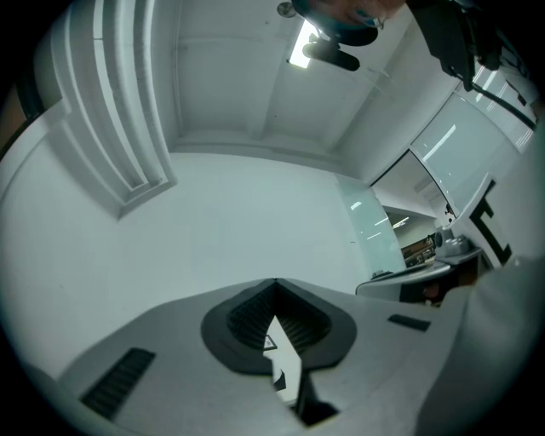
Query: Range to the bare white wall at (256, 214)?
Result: 3.5 feet
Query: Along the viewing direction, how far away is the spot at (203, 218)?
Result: 3.0 feet
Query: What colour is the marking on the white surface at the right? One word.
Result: Black
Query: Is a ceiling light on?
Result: Yes, a bright light is glowing on the ceiling.
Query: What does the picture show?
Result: A fisheye view of a white-walled room with a lit ceiling, glass panels on the right, and a grey device with a dark opening in the foreground.
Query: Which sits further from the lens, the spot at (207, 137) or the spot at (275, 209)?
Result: the spot at (207, 137)
